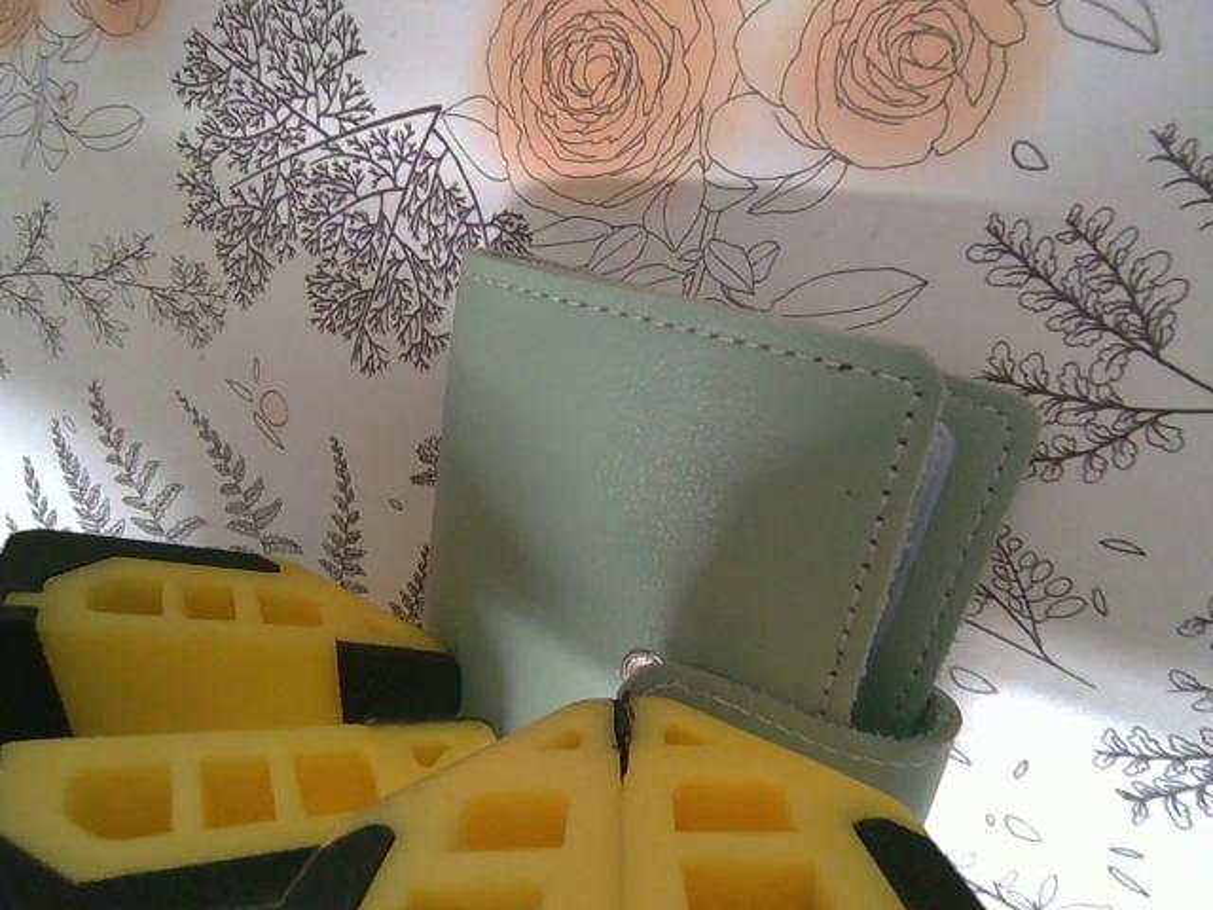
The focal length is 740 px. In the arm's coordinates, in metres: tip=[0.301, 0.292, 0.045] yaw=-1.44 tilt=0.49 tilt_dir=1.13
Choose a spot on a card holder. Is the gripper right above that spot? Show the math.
Card holder: pixel (685, 482)
Spot straight below the gripper: (651, 698)
Offset right in the image ≈ 0.005 m
Offset up in the image ≈ 0.032 m
Image right, in the arm's axes = (cos(yaw), sin(yaw)) = (cos(-1.44), sin(-1.44)) = (0.130, -0.991)
Image up, in the arm's axes = (-sin(yaw), cos(yaw)) = (0.991, 0.130)
Move = offset right * image right + offset up * image up = 0.005 * (0.130, -0.991) + 0.032 * (0.991, 0.130) = (0.032, -0.001) m
Goal = tip + move = (0.301, 0.292) + (0.032, -0.001) = (0.333, 0.291) m
Length of the move = sqrt(0.032^2 + (-0.001)^2) = 0.032 m
Lined up (within 0.02 m)? 0.032 >= 0.02, so no
